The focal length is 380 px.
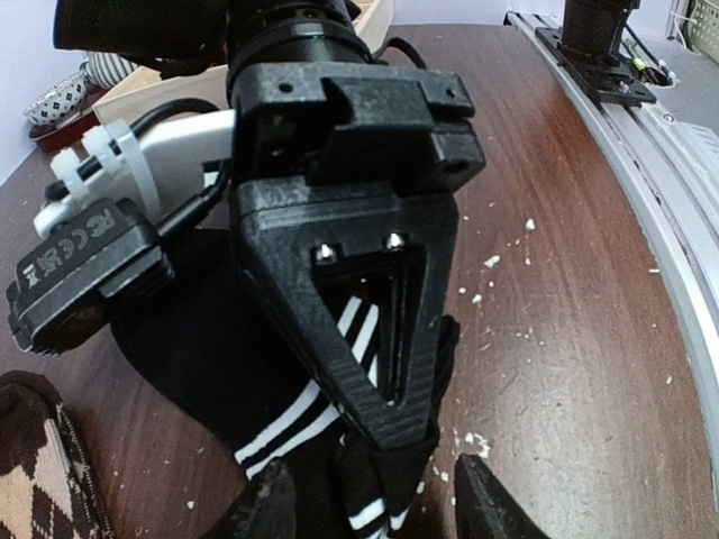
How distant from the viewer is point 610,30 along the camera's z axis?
0.811ft

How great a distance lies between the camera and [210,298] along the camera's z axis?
0.519 ft

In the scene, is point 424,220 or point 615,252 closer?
point 424,220

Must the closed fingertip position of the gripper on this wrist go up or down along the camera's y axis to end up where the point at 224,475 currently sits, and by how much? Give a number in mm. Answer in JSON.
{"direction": "down", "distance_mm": 20}

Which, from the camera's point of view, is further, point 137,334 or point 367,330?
point 137,334

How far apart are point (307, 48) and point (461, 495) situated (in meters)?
0.138

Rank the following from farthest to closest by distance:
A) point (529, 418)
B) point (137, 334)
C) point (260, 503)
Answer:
point (137, 334), point (529, 418), point (260, 503)

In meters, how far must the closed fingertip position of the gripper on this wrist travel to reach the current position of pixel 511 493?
0.050

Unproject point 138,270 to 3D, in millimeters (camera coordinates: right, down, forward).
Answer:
(-61, -3, 87)

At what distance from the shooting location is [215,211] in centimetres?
20.5

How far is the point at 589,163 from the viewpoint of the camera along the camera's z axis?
202 millimetres

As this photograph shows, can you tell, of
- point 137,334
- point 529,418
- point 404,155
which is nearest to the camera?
point 404,155

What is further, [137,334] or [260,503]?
[137,334]

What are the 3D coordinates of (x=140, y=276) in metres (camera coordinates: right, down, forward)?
(-0.061, -0.001, 0.089)

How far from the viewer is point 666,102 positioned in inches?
9.55

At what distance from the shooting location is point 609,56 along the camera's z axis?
0.266 metres

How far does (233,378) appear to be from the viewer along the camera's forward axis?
0.449 feet

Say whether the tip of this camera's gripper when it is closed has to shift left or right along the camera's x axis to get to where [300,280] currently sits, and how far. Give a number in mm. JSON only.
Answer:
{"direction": "left", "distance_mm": 19}

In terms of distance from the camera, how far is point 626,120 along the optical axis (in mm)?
231

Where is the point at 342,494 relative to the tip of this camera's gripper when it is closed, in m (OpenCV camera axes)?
(-0.009, 0.012, 0.007)

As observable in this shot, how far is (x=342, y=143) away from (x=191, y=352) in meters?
0.110

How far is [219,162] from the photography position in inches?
4.18

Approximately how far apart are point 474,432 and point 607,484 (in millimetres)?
53

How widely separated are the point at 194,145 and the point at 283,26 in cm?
5.6

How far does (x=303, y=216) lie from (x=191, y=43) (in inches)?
3.38

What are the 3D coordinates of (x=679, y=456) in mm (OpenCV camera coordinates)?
(115, 66, 98)

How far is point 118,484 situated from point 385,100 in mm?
171
